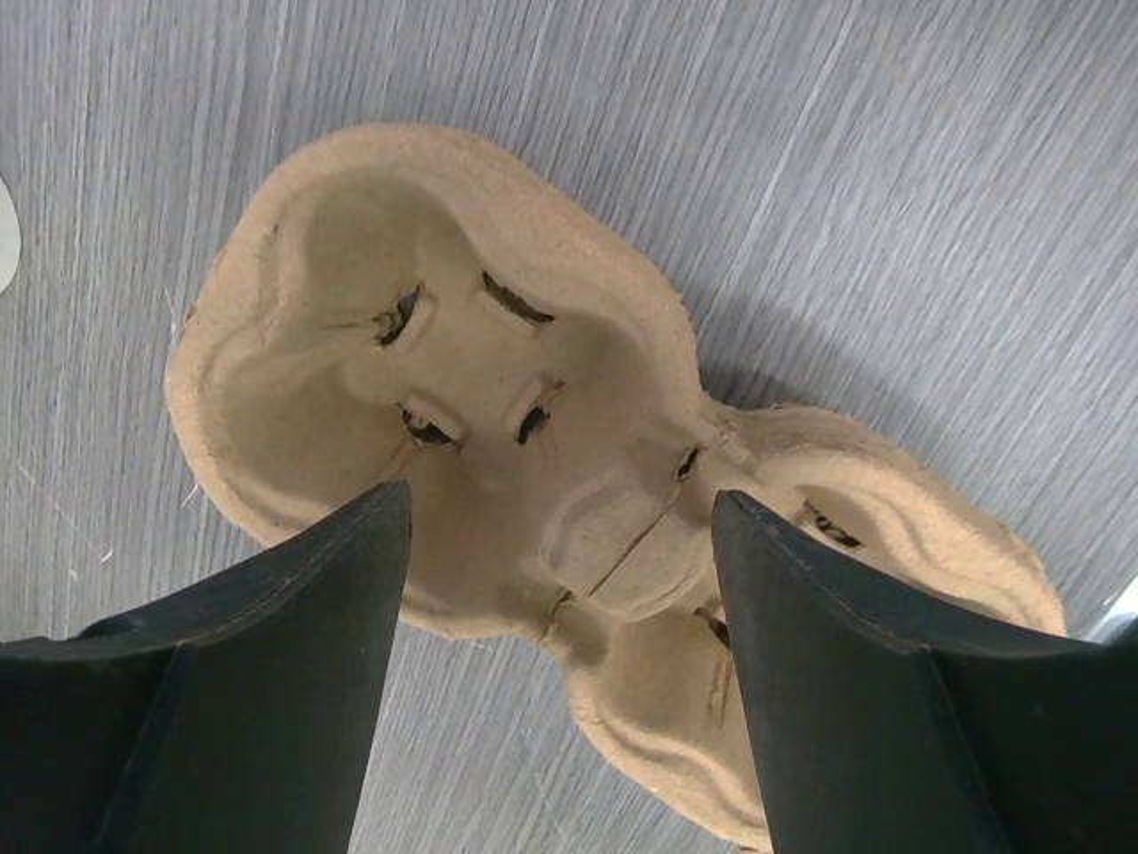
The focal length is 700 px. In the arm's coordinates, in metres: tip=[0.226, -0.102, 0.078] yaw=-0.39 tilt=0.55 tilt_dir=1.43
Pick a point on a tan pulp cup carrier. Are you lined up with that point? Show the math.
Tan pulp cup carrier: at (416, 315)
Where the gripper would land: (562, 500)
Gap right in the picture ≈ -0.044 m
Gap up in the picture ≈ 0.034 m
Picture right, in the arm's axes = (cos(yaw), sin(yaw)) = (cos(-0.39), sin(-0.39)) = (0.925, -0.380)
Picture up, in the arm's axes = (-sin(yaw), cos(yaw)) = (0.380, 0.925)
Move = gap right × picture right + gap up × picture up = -0.044 × (0.925, -0.380) + 0.034 × (0.380, 0.925) = (-0.028, 0.048) m
Goal = tip + move = (0.226, -0.102) + (-0.028, 0.048) = (0.198, -0.054) m
Distance to move = √((-0.028)² + 0.048²) = 0.056 m
Lined up (within 0.02 m)? 0.056 ≥ 0.02, so no
